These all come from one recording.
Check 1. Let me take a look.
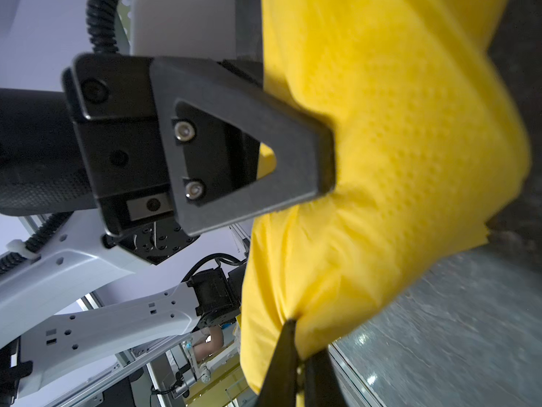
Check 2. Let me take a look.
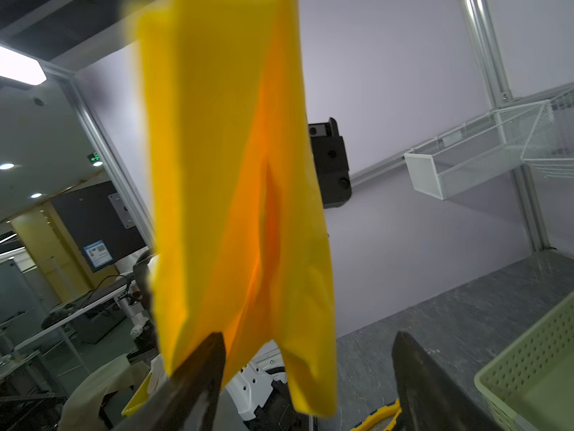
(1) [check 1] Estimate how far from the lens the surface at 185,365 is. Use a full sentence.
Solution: The picture puts the surface at 185,365 at a depth of 91.3 centimeters.
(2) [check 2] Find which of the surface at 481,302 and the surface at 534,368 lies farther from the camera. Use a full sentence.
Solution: Between the surface at 481,302 and the surface at 534,368, the one lying at greater depth is the surface at 481,302.
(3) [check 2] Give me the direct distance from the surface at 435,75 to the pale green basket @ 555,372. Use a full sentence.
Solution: As the crow flies, the surface at 435,75 to the pale green basket @ 555,372 is 64.4 centimeters.
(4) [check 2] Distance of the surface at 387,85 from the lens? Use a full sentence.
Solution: From the lens, the surface at 387,85 is about 61.7 centimeters away.
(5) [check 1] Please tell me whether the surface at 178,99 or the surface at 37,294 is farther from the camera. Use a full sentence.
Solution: Between the surface at 178,99 and the surface at 37,294, the one lying at greater depth is the surface at 37,294.
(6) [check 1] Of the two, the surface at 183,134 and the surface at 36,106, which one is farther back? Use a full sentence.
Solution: Between the surface at 183,134 and the surface at 36,106, the greater distance from the camera belongs to the surface at 36,106.
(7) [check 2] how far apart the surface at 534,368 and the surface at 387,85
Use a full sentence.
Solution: distance from the surface at 534,368 to the surface at 387,85 is roughly 63.4 centimeters
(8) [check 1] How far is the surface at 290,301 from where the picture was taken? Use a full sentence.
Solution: Measured from the camera, the surface at 290,301 is 8.2 centimeters away.
